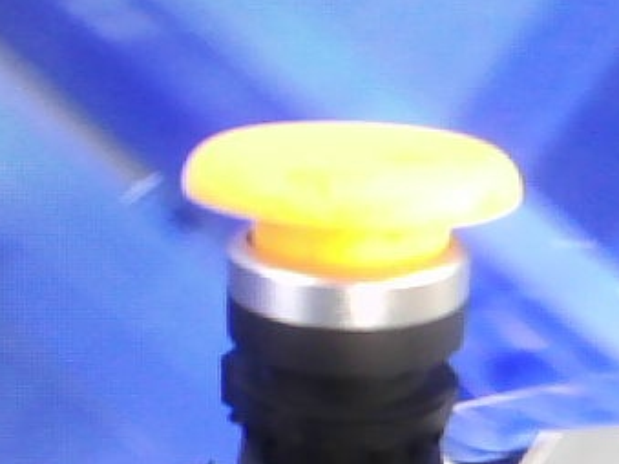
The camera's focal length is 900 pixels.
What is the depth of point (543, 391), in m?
0.215
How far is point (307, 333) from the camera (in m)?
0.106
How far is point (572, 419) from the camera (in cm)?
23.4
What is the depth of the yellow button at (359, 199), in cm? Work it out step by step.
Physical size ≈ 3.9 cm
Edges: (190, 199), (521, 199)
Size in pixels = 521 - 190 = 331 px
Depth = focal length * physical size / size in pixels = 900 * 3.9 / 331 = 10.6 cm
